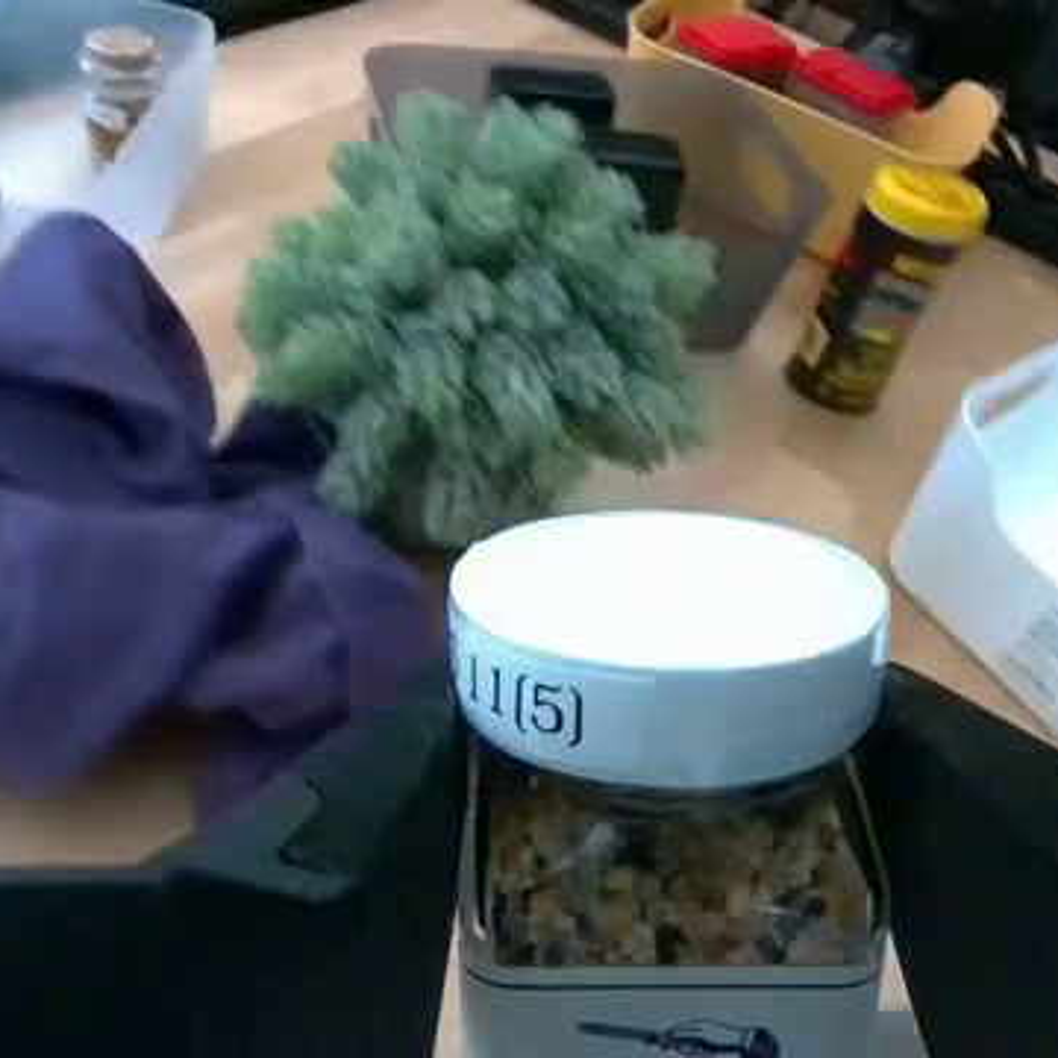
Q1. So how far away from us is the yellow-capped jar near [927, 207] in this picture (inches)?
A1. Roughly 15.5 inches

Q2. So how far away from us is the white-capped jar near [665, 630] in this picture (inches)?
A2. Roughly 3.3 inches

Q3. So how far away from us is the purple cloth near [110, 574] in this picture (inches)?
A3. Roughly 9.0 inches

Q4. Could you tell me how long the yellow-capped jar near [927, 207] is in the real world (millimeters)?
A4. Roughly 116 millimeters

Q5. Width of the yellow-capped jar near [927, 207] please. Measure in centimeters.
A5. Roughly 4.5 centimeters

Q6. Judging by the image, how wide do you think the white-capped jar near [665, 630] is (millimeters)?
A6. Roughly 34 millimeters

